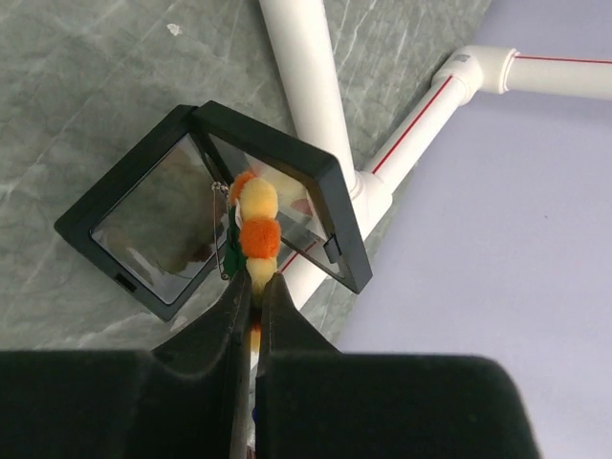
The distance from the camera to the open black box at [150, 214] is 16.7 centimeters.
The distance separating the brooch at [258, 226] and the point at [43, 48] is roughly 8.6 centimeters.
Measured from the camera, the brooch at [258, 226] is 13.8 centimeters away.
